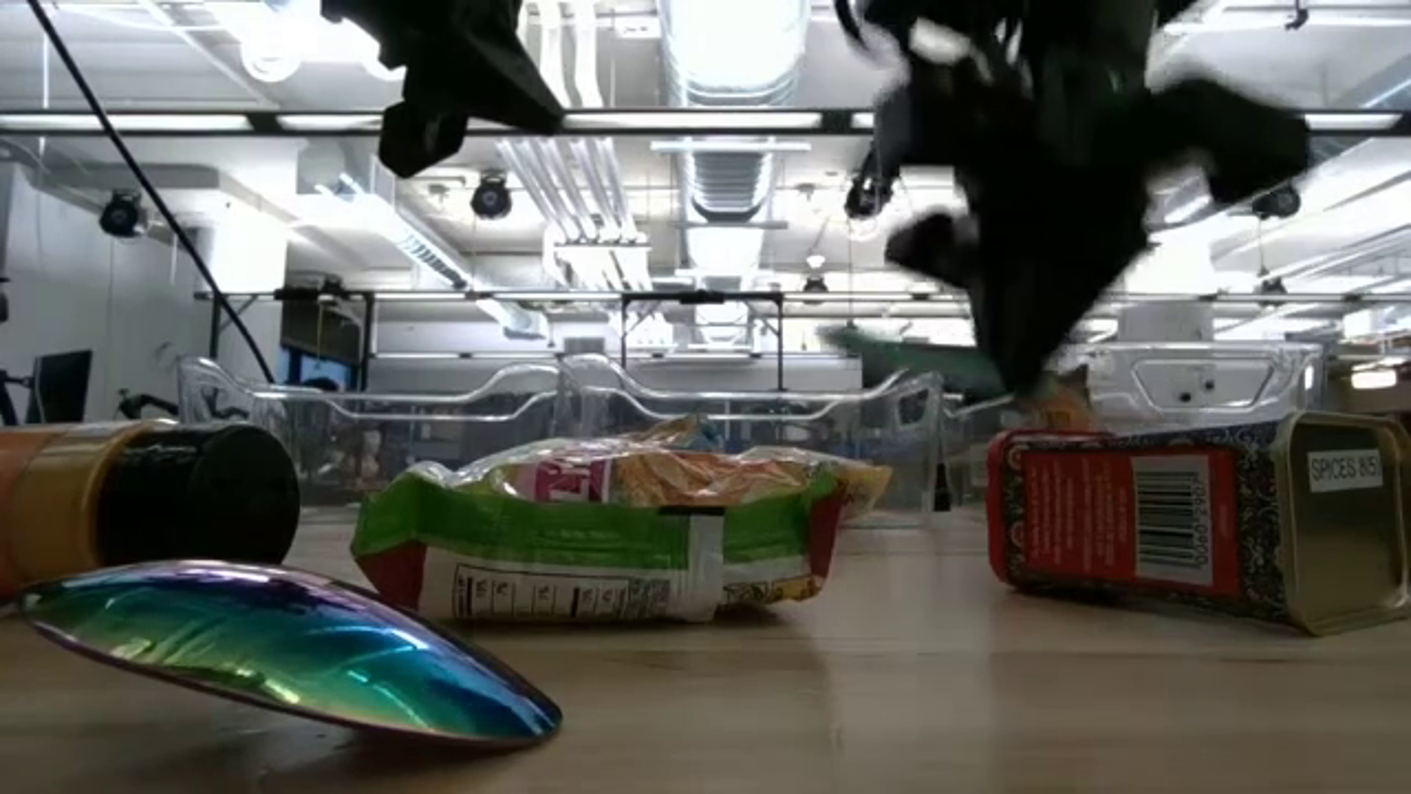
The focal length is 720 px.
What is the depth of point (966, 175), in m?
0.33
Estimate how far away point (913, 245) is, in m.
0.37
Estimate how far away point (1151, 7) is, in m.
0.31
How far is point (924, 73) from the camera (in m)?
0.28
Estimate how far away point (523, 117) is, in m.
0.42
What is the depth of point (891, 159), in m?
0.32
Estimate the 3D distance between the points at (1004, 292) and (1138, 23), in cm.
12.3
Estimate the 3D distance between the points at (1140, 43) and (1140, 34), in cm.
0.3
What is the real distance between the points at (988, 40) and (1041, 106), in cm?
3.9
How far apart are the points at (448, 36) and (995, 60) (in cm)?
28.3
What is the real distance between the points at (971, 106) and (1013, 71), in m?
0.02
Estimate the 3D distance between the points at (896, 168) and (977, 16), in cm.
7.2
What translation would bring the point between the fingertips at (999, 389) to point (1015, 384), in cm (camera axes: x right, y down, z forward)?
0.4, -0.2, -0.6
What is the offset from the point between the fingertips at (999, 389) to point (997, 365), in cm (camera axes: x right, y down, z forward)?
-0.3, -1.0, -0.5
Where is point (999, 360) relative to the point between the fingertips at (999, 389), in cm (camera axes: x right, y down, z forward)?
-0.2, -1.2, -0.6
